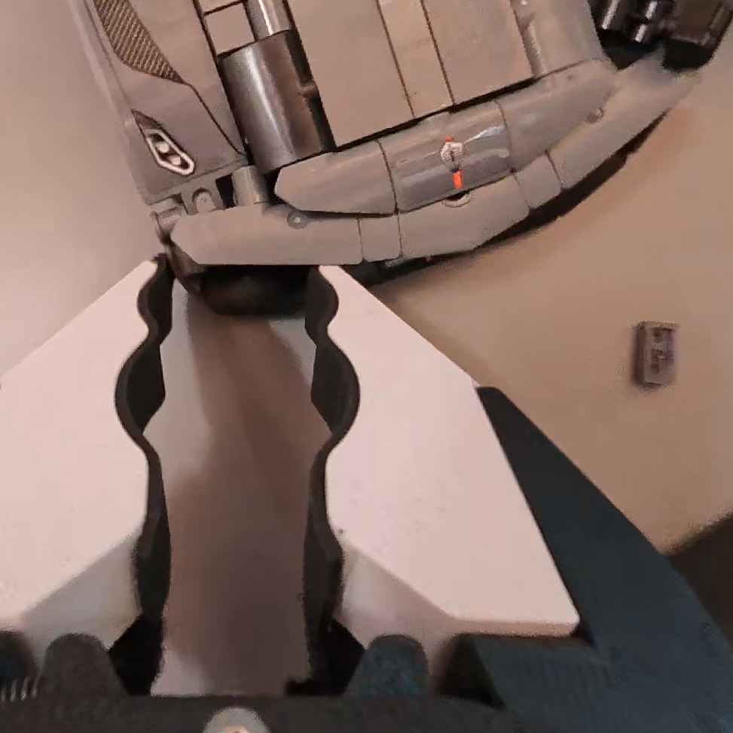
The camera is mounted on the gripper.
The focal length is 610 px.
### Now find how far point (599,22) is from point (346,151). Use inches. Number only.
2.3

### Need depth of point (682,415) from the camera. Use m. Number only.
0.182

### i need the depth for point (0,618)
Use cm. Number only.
5.8

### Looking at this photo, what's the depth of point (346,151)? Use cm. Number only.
12.1

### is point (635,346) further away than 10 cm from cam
Yes

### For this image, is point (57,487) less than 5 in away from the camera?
Yes

